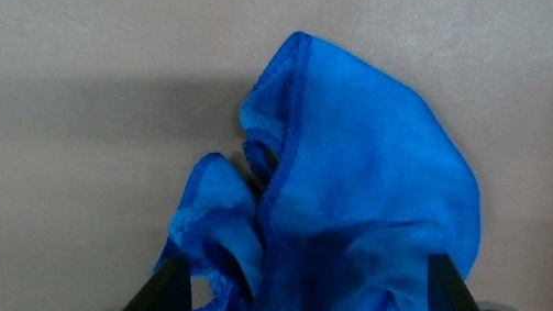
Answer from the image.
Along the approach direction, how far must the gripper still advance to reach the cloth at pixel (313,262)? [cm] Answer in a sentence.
In the gripper's forward direction, the gap from the tips to the cloth measures 1.1 centimeters.
